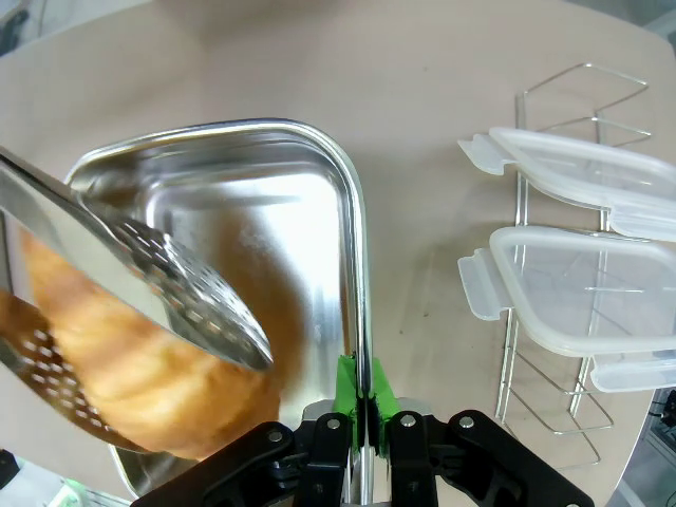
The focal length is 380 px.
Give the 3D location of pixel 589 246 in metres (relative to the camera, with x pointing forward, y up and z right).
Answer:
(0.287, 0.014, 0.221)

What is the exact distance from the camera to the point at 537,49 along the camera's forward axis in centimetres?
27.4

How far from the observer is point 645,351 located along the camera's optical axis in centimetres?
15.5

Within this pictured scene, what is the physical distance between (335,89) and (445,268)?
0.575 feet

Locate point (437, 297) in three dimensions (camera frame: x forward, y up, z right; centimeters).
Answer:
(31.6, -2.9, 8.4)

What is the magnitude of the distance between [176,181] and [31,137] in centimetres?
24.4

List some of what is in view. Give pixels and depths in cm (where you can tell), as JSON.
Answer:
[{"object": "steel container", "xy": [254, 180], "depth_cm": 27.2}, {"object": "wire rack", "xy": [570, 95]}]

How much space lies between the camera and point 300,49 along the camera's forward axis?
291 mm

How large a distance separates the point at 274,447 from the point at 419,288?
23.9 centimetres

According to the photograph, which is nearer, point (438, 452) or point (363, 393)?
point (438, 452)

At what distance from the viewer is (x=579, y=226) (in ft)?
0.974

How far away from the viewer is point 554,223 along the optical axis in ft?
0.980

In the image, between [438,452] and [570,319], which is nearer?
[438,452]

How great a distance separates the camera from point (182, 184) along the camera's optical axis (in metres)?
0.274

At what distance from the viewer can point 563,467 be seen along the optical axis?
338mm

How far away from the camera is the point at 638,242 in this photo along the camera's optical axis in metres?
0.291

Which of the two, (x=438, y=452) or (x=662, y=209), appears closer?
(x=438, y=452)

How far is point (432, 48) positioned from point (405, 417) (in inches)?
11.60
